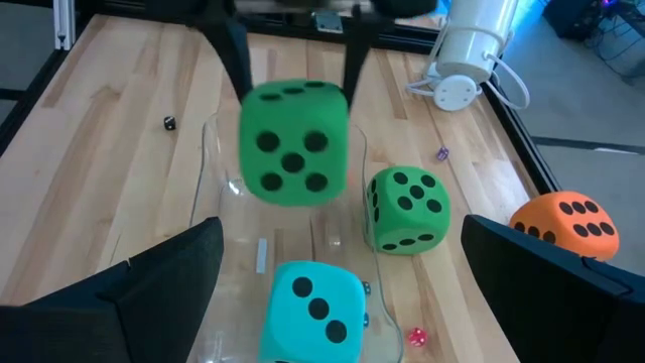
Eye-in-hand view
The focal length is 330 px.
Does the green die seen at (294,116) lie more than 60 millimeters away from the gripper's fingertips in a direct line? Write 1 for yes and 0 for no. 1
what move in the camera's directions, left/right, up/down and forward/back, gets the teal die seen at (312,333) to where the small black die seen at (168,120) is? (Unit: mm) Left: 198 millimeters, then up: 198 millimeters, then forward: 191 millimeters
